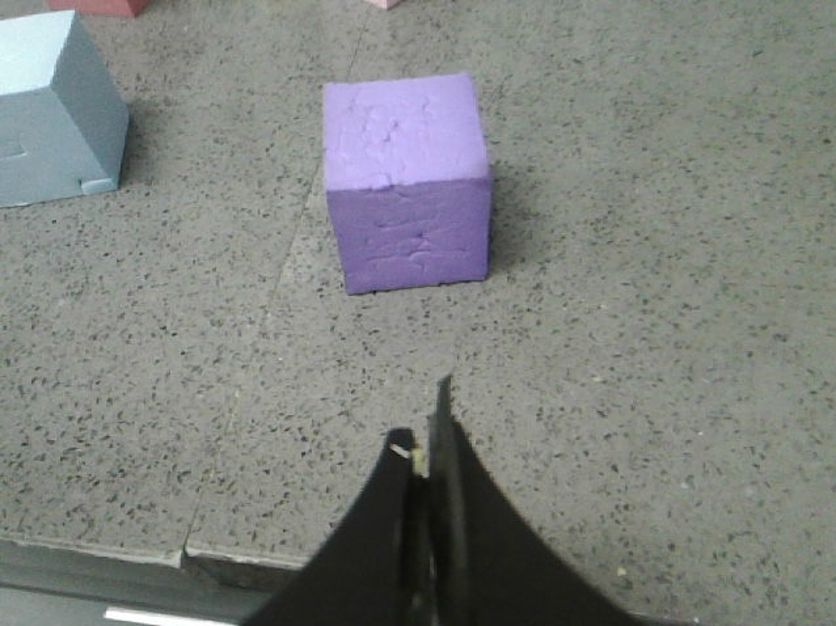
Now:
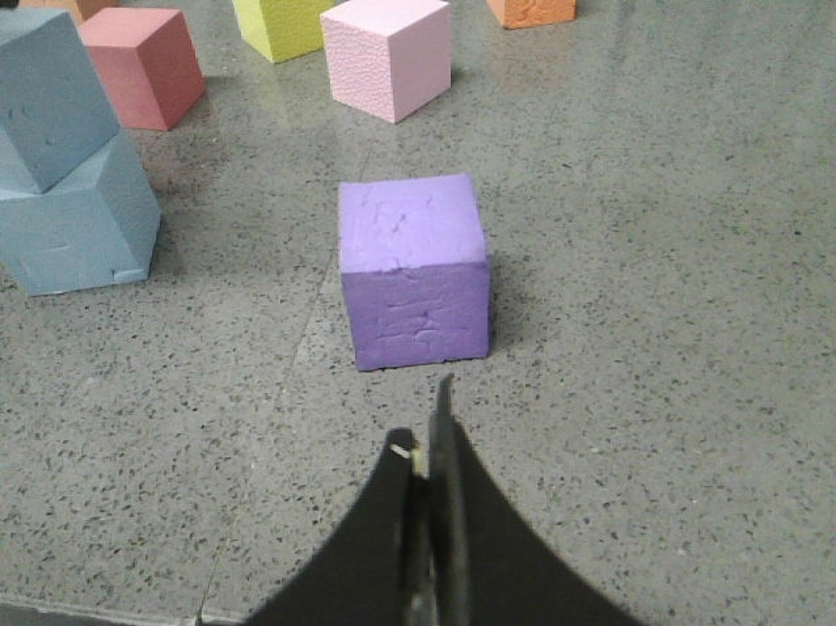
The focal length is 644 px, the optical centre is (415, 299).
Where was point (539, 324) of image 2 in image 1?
[542, 243]
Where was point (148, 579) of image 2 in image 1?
[130, 512]
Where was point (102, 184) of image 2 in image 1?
[58, 82]
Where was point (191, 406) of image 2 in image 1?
[170, 331]
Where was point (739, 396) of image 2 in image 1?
[753, 322]
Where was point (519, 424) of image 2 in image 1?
[518, 352]
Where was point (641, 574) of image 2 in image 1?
[641, 508]
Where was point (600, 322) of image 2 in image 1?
[608, 241]
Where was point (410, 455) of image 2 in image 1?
on the gripper
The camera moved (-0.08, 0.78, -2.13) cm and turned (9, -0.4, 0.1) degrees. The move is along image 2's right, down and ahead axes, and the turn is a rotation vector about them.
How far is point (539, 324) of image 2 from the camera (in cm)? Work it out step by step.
Same point in image 1: (542, 243)
Lens distortion: small
With the camera's turn undone = (542, 243) rotated by (-9, 0.4, -0.1) degrees = (547, 344)
Disparity in y = 344 - 324 = 20 px
Pixels from centre = 344 - 299 = 45 px
Depth = (focal length * move down - pixels from centre * move ahead) / disparity = (644 * 0.78 - 45 * (-2.13)) / 20 = (502.32 - (-95.85)) / 20 = 598.17 / 20 = 29.9 cm
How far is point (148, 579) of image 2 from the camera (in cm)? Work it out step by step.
Same point in image 1: (130, 512)
Lens distortion: small
With the camera's turn undone = (130, 512) rotated by (-9, 0.4, -0.1) degrees = (117, 631)
Disparity in y = 631 - 579 = 52 px
Pixels from centre = 631 - 299 = 332 px
Depth = (focal length * move down - pixels from centre * move ahead) / disparity = (644 * 0.78 - 332 * (-2.13)) / 52 = (502.32 - (-707.16)) / 52 = 1209.48 / 52 = 23.3 cm
